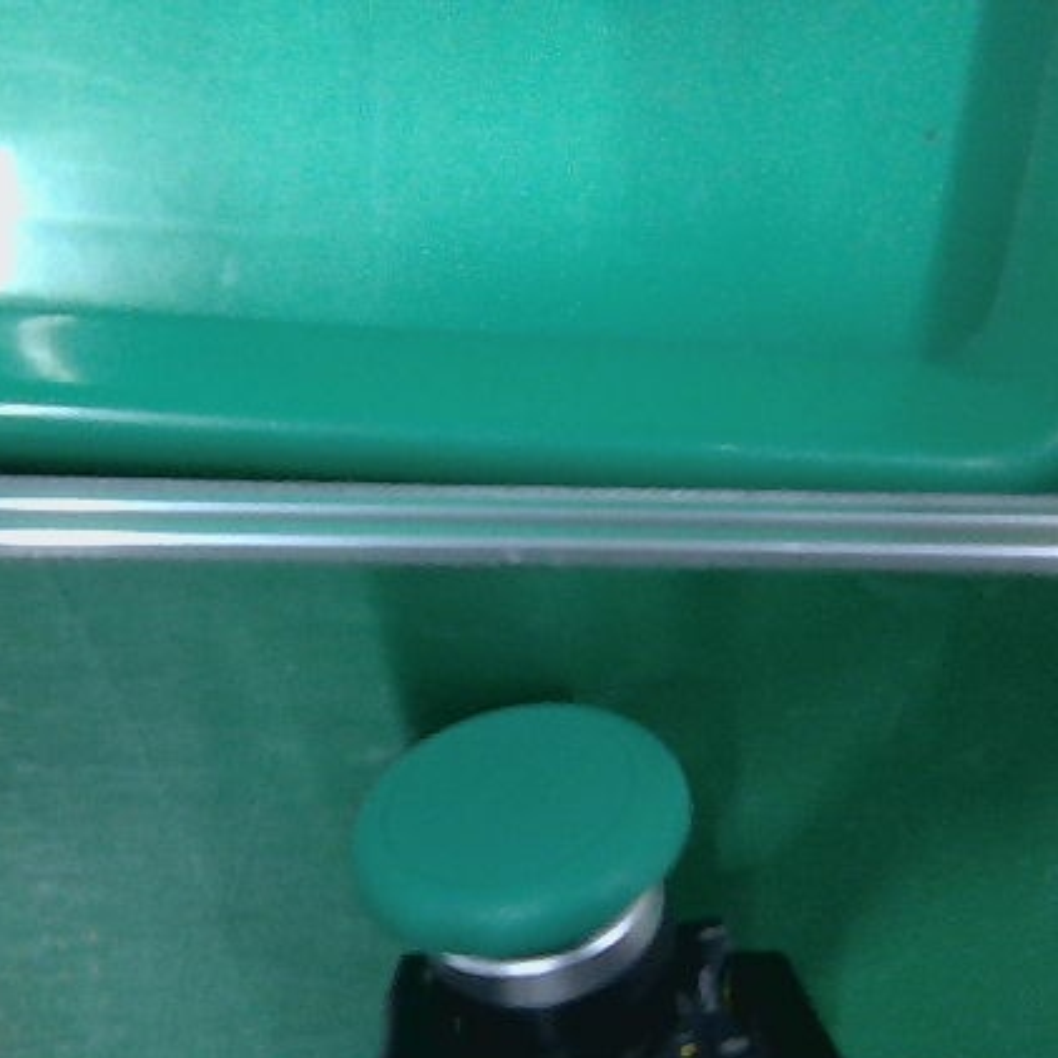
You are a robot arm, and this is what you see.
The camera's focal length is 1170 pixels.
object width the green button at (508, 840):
39 mm
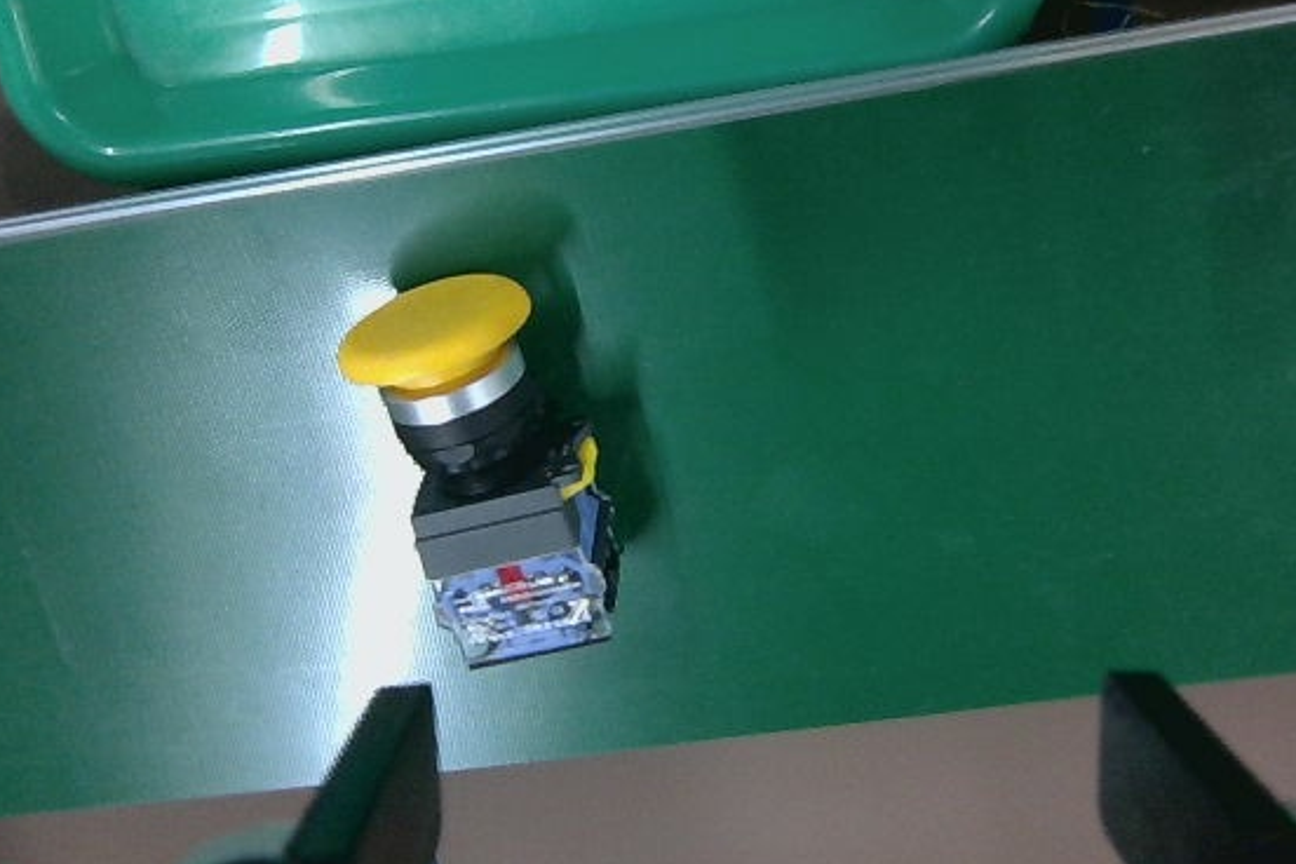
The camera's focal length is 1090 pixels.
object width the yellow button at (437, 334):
37 mm
